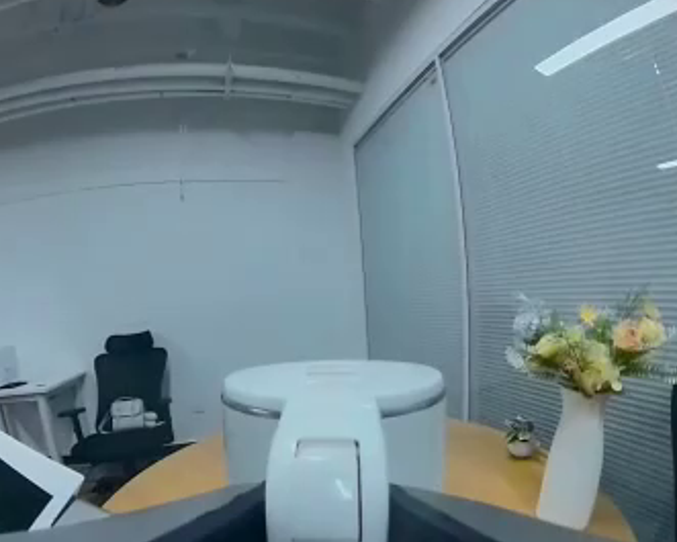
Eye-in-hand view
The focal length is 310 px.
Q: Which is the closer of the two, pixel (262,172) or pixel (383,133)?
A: pixel (383,133)
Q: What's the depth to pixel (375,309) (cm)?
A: 218 cm
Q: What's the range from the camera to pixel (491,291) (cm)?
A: 123 cm
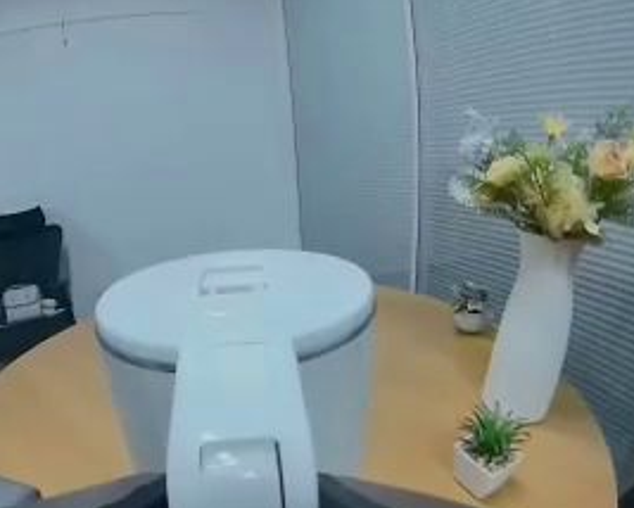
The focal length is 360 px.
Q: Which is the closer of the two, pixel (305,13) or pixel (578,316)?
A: pixel (578,316)
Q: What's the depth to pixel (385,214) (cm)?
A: 156 cm
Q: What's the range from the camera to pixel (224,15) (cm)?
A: 203 cm
